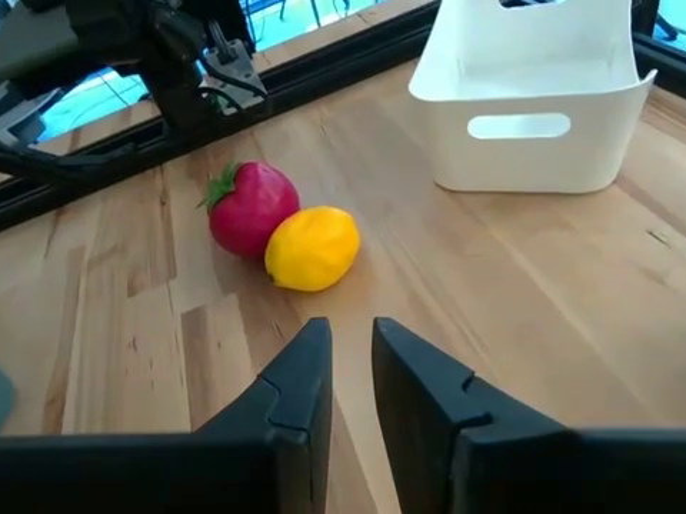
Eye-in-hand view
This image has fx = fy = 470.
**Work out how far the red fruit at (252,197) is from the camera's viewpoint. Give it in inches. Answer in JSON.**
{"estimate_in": 12.3}

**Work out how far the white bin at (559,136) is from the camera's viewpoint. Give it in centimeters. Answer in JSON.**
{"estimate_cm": 27.6}

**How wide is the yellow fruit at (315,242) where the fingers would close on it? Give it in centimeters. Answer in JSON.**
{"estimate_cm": 5.9}

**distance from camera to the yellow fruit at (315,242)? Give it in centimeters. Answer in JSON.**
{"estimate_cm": 29.1}

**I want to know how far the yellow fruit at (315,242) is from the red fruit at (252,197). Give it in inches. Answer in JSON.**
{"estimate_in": 2.2}

